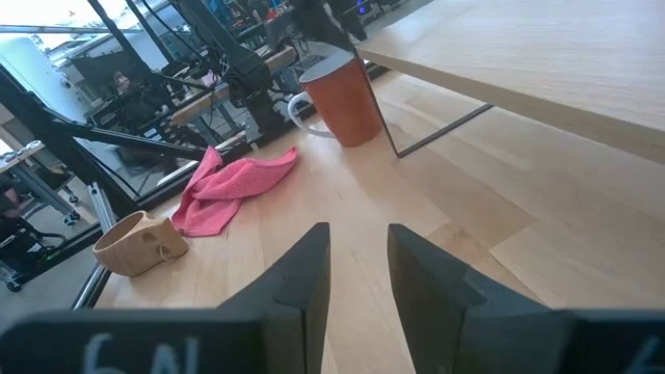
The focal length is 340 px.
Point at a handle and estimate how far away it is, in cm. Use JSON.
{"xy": [310, 130], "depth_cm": 60.7}
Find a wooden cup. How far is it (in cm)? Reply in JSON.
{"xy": [141, 242], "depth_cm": 48.3}
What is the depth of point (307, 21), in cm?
45.3
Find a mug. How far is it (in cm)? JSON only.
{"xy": [334, 81], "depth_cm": 46.9}
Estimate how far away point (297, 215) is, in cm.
43.9
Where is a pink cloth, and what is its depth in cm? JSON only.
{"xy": [215, 192], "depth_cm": 54.0}
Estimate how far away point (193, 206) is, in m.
0.580
